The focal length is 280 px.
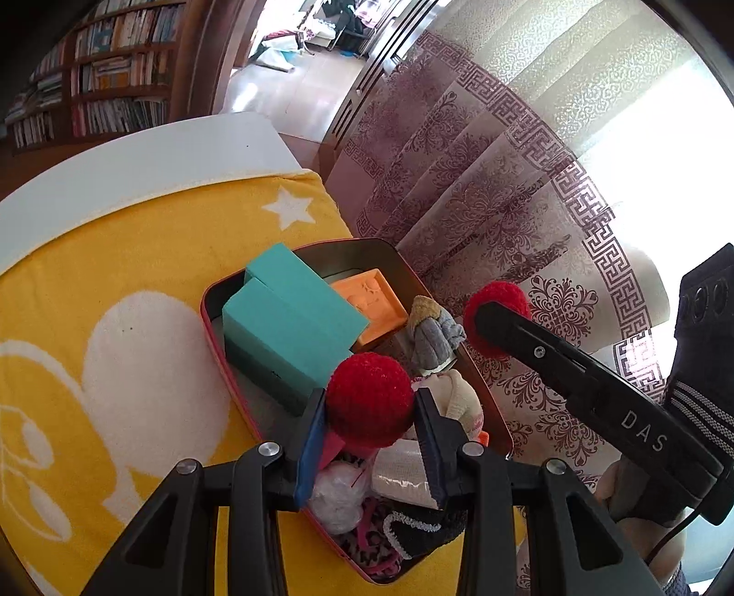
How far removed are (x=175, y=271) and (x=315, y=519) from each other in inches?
9.00

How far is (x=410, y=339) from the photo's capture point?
0.718ft

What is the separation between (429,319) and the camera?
204 millimetres

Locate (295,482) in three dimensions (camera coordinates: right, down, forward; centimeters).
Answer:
(-2.1, 4.5, 6.8)

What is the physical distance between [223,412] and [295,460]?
5.80 inches

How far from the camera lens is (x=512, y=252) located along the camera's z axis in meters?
0.33

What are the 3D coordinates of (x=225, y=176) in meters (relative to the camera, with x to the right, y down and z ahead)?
(-0.163, -0.164, 0.253)

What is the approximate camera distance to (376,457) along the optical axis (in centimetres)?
14.2

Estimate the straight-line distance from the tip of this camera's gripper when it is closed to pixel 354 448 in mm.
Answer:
47

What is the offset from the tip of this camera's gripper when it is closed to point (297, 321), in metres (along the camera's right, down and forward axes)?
(-0.041, -0.036, 0.021)

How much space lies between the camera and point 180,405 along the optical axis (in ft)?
0.56

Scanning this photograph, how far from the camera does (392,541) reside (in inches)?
4.85

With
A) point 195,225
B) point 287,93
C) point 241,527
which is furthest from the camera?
point 287,93

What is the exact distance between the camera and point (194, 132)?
282 mm

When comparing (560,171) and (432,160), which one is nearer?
(560,171)

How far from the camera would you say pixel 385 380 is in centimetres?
10.6

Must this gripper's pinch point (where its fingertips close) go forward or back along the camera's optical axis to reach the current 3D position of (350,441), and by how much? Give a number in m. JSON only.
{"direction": "back", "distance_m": 0.022}

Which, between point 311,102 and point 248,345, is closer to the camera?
point 248,345

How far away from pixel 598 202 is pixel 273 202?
1.199 feet

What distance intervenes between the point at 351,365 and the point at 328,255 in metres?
0.15

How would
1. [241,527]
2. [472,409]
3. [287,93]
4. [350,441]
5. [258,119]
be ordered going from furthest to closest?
[287,93] → [258,119] → [472,409] → [350,441] → [241,527]

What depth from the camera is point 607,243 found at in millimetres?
260

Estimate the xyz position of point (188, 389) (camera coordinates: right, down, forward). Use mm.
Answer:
(-141, 51, 180)

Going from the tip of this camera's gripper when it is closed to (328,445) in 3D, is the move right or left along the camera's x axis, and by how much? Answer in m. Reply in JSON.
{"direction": "left", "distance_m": 0.024}

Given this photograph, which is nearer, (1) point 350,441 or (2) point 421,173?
(1) point 350,441

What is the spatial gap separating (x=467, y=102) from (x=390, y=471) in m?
0.47

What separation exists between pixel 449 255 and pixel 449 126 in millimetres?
217
